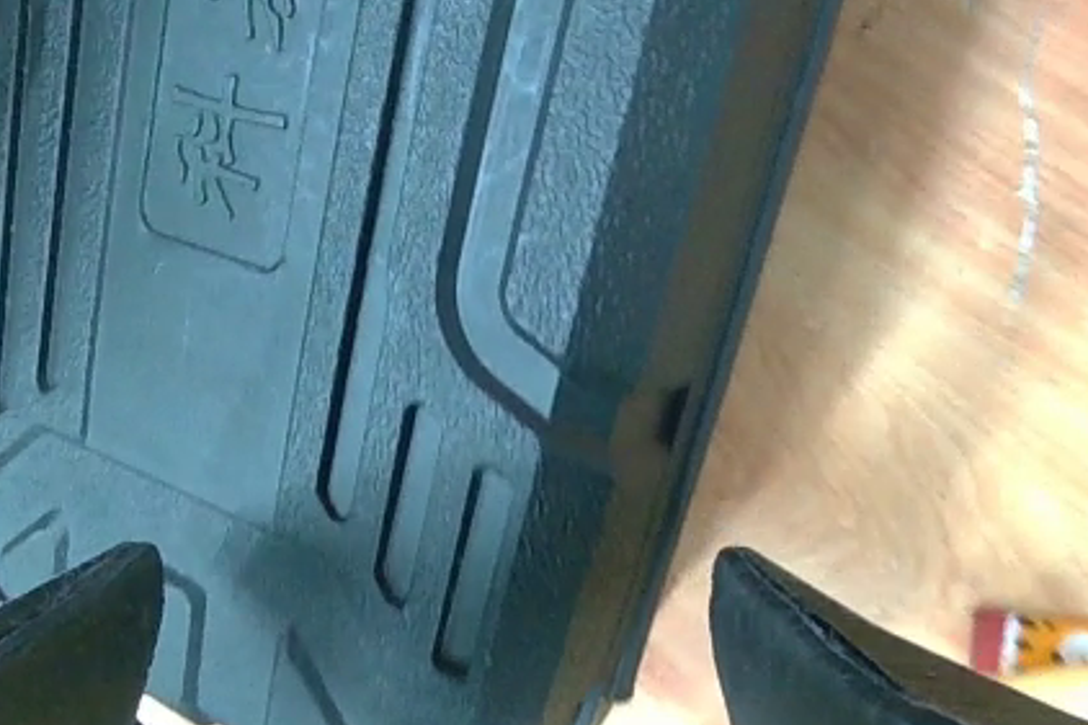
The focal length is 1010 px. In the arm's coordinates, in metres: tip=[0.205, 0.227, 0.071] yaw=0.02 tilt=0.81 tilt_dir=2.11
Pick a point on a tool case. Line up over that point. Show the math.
Tool case: at (364, 153)
Where the gripper would land: (431, 574)
Offset right in the image ~ -0.005 m
Offset up in the image ~ 0.060 m
Image right, in the arm's axes = (cos(yaw), sin(yaw)) = (cos(0.02), sin(0.02)) = (1.000, 0.020)
Image up, in the arm's axes = (-sin(yaw), cos(yaw)) = (-0.020, 1.000)
Move = offset right * image right + offset up * image up = -0.005 * (1.000, 0.020) + 0.060 * (-0.020, 1.000) = (-0.006, 0.060) m
New position = tip + move = (0.205, 0.227) + (-0.006, 0.060) = (0.199, 0.287) m
Distance to move = sqrt((-0.006)**2 + 0.060**2) = 0.060 m
Lined up already (within 0.02 m)? 0.060 >= 0.02, so no
